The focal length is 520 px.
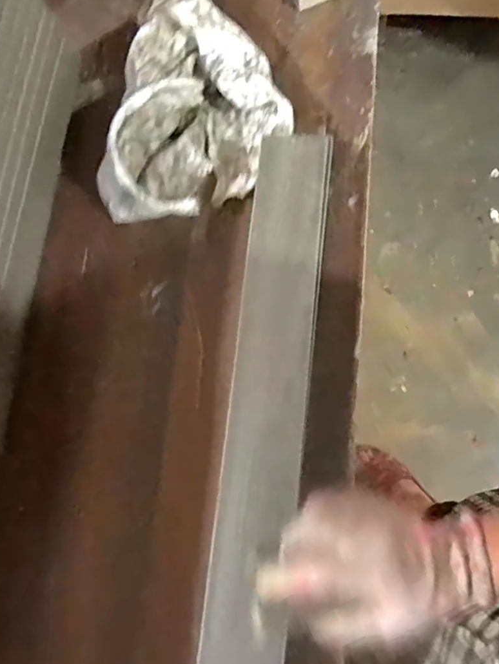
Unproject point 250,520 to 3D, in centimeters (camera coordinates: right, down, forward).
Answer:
(0.1, 14.2, 39.0)

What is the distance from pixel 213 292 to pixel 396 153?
39.73 inches

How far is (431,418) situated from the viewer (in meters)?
1.225

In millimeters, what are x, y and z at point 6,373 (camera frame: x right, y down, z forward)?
(-214, 36, 460)

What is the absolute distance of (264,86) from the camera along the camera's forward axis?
479 millimetres

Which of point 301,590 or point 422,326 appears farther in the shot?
point 422,326

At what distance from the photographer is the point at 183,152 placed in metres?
0.464

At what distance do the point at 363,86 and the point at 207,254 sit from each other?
243mm

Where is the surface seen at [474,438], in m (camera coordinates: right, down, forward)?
(0.530, 0.252, 1.208)

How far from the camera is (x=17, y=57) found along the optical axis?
439 millimetres

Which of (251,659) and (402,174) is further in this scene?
(402,174)

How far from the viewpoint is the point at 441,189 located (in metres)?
1.310

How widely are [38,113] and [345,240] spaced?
1.010 ft

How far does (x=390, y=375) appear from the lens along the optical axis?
4.061 feet

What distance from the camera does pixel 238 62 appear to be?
49.5 cm

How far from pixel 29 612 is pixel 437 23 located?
5.509ft

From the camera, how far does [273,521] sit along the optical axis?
389mm

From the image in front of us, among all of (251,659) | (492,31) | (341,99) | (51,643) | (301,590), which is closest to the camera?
(301,590)

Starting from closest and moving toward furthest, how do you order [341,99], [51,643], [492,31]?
[51,643] < [341,99] < [492,31]

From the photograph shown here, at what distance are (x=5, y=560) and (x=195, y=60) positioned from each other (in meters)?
0.493

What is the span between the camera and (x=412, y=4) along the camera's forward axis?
1418mm

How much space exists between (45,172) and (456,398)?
106.8cm

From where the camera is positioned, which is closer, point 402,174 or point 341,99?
point 341,99
